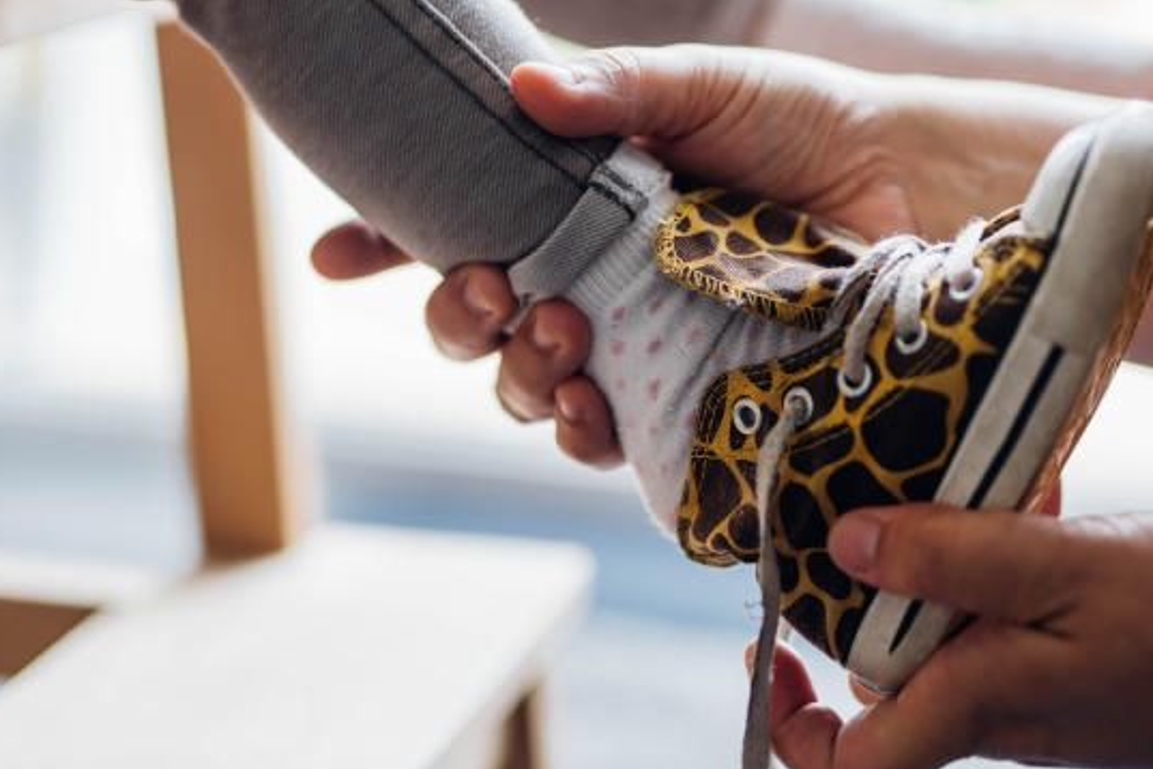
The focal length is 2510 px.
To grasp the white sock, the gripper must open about 2.0 in.
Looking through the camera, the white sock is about 22.6 in away.
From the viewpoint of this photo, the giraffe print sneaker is 21.1 in away.
